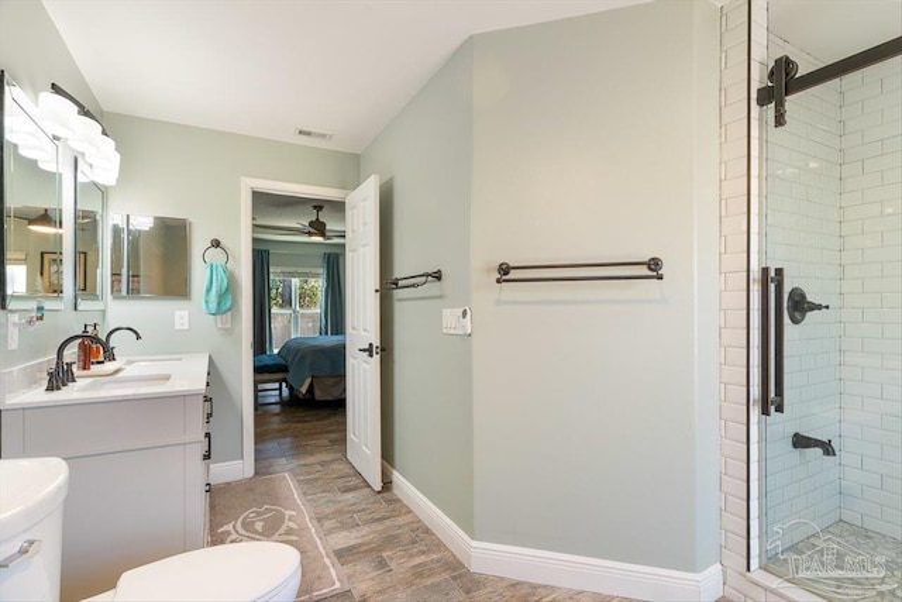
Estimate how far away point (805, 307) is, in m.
1.891
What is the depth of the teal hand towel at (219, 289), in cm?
282.2
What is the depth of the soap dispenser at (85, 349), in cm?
203.9
